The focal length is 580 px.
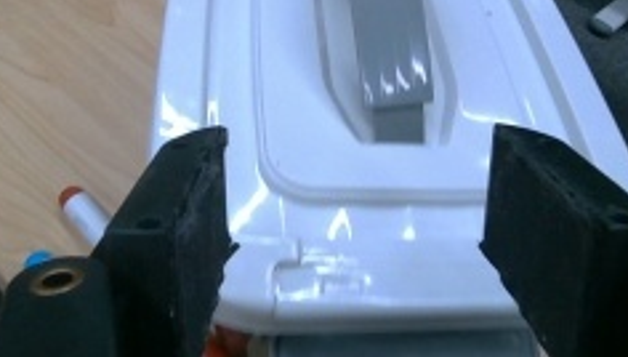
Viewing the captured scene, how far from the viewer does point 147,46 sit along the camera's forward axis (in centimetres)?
39.4

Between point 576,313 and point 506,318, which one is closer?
point 576,313

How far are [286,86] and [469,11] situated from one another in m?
0.101

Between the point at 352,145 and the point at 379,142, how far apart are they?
0.034 ft

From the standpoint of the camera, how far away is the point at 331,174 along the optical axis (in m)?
0.198

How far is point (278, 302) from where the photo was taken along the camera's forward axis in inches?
6.64

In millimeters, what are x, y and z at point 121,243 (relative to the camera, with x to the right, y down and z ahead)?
(-23, 8, 70)

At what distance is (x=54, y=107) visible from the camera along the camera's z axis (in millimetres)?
354

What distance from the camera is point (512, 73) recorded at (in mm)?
240

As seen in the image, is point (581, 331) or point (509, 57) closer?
point (581, 331)

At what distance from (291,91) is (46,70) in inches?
9.02

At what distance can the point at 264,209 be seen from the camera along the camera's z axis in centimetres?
18.7

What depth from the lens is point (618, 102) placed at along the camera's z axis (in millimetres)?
1367

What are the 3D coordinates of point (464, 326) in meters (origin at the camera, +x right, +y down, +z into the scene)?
(0.046, 0.045, 0.181)

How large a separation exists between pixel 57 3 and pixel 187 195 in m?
0.392

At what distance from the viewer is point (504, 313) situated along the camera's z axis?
0.581ft

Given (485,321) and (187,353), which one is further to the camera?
(485,321)

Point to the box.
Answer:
(347, 9)
